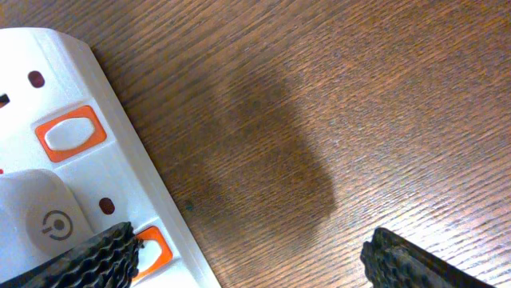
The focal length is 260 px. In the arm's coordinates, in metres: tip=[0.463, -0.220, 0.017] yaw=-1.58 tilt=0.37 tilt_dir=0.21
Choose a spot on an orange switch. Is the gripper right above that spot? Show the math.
Orange switch: pixel (152, 248)
Spot straight below the gripper: (257, 216)
Gap right in the image ≈ -0.039 m
Gap up in the image ≈ -0.006 m
Image right, in the arm's axes = (cos(yaw), sin(yaw)) = (cos(-1.58), sin(-1.58)) = (-0.009, -1.000)
Image up, in the arm's axes = (-sin(yaw), cos(yaw)) = (1.000, -0.009)
Move = gap right × image right + gap up × image up = -0.039 × (-0.009, -1.000) + (-0.006) × (1.000, -0.009) = (-0.006, 0.039) m
New position = tip + move = (0.463, -0.220) + (-0.006, 0.039) = (0.457, -0.181) m
Length of the move = √((-0.006)² + 0.039²) = 0.039 m
Lined up (within 0.02 m)? 0.039 ≥ 0.02, so no
